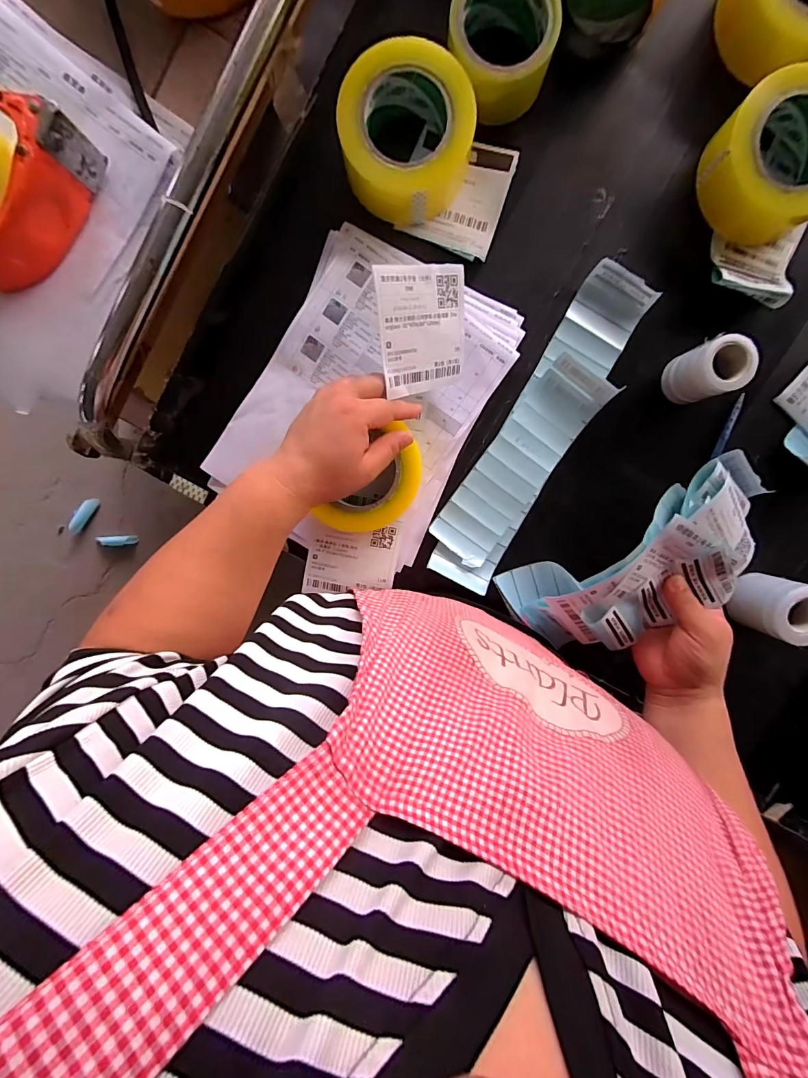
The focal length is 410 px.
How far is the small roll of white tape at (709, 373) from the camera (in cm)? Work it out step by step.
Edges: (660, 382), (759, 354)
Actual size ≈ 10.2 cm
Apparent size = √((759 - 660)² + (382 - 354)²) = 103 px
Distance = focal length · actual size / apparent size = 410 · 10.2 / 103 = 40.6 cm
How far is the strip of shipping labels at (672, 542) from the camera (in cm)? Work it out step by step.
Edges: (519, 622), (764, 489)
Actual size ≈ 27.3 cm
Apparent size = √((764 - 519)² + (622 - 489)²) = 279 px
Distance = focal length · actual size / apparent size = 410 · 27.3 / 279 = 40.1 cm
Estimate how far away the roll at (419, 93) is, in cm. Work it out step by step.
Edges: (408, 35), (408, 228)
Actual size ≈ 18.2 cm
Apparent size = 228 - 35 = 193 px
Distance = focal length · actual size / apparent size = 410 · 18.2 / 193 = 38.7 cm
